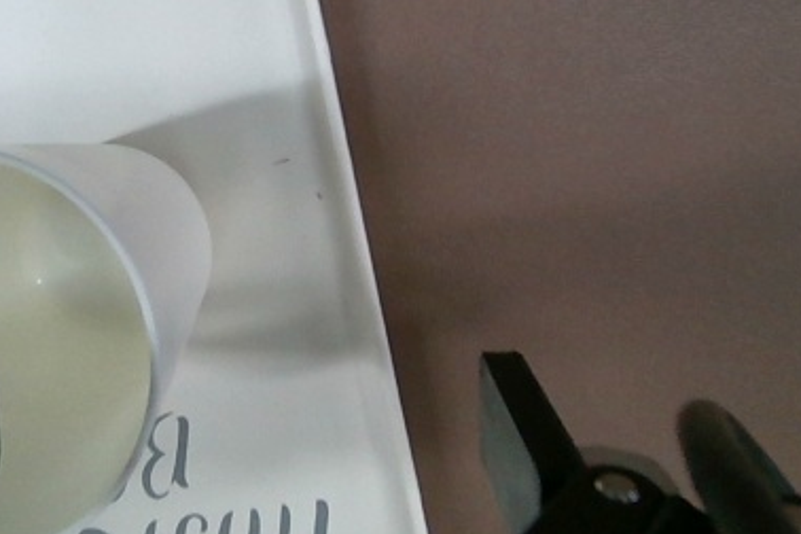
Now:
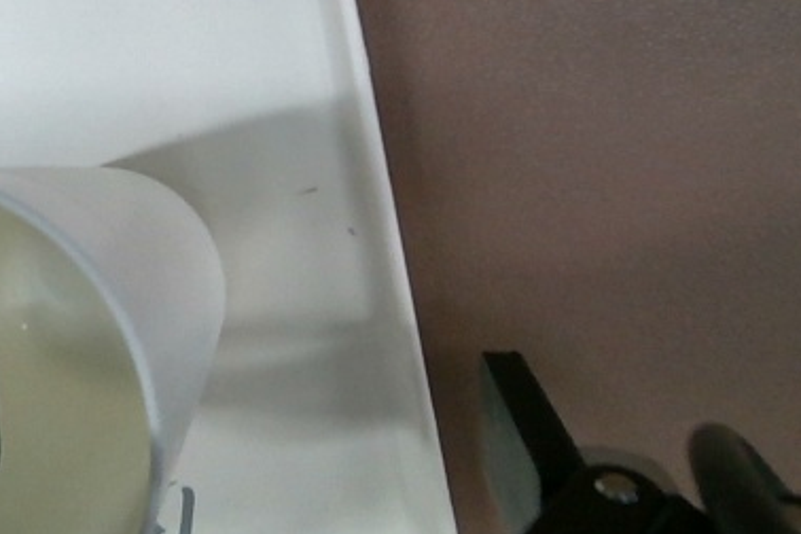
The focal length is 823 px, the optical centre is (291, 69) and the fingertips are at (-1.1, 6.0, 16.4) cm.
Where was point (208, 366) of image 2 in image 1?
[197, 307]
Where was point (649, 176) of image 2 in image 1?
[573, 146]
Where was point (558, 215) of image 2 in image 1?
[496, 180]
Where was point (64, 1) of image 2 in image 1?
[65, 1]
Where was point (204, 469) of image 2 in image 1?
[196, 400]
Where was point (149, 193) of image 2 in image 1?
[145, 165]
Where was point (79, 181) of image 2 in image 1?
[87, 154]
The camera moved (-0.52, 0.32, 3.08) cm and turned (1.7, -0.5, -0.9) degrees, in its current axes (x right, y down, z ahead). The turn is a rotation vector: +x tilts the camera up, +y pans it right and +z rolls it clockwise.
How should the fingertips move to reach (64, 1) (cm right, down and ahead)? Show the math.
Same point in image 1: (65, 1)
Lens distortion: small
Corrected for the turn = (65, 1) rotated by (-1.7, 0.5, 0.9) degrees = (74, 22)
Shift in y = 22 - 1 = 21 px
Pixels from centre = 22 - 69 = -47 px
Depth = (focal length * move down - pixels from centre * move ahead) / shift = (823 * 0.32 - (-47) * 3.08) / 21 = (263.36 - (-144.76)) / 21 = 408.12 / 21 = 19.4 cm
Right of the camera = (x - centre x) * depth / focal length = (64 - 291) * 19.4 / 823 = -5.4 cm
Down from the camera = (y - centre y) * depth / focal length = (1 - 69) * 19.4 / 823 = -1.6 cm
From the fingertips = (right, down, depth) - fingertips = (-5.4, -1.6, 19.4) - (-1.1, 6.0, 16.4) = (-4.3, -7.6, 3.0) cm
Is that point where the fingertips would close? no
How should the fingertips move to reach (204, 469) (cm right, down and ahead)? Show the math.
Same point in image 1: (196, 400)
Lens distortion: small
Corrected for the turn = (196, 400) rotated by (-1.7, 0.5, 0.9) degrees = (197, 427)
Shift in y = 427 - 469 = -42 px
Pixels from centre = 427 - 69 = 358 px
Depth = (focal length * move down - pixels from centre * move ahead) / shift = (823 * 0.32 - 358 * 3.08) / (-42) = (263.36 - 1102.64) / (-42) = -839.28 / (-42) = 20.0 cm
Right of the camera = (x - centre x) * depth / focal length = (204 - 291) * 20.0 / 823 = -2.1 cm
Down from the camera = (y - centre y) * depth / focal length = (469 - 69) * 20.0 / 823 = 9.7 cm
From the fingertips = (right, down, depth) - fingertips = (-2.1, 9.7, 20.0) - (-1.1, 6.0, 16.4) = (-1.0, 3.7, 3.6) cm
Is that point where the fingertips would close? no
